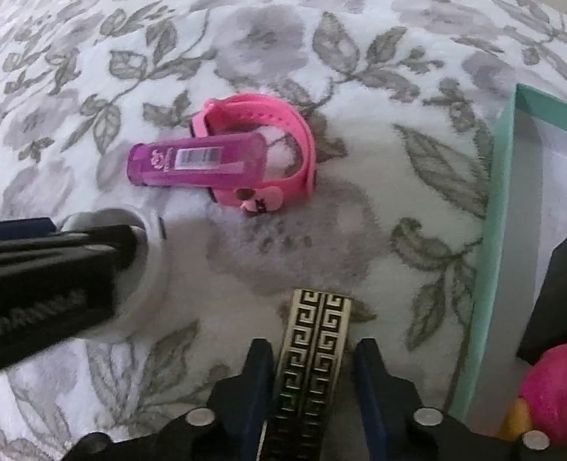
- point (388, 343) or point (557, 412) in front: point (557, 412)
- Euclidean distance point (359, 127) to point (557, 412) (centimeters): 14.2
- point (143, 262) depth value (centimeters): 13.2
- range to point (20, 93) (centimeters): 23.5
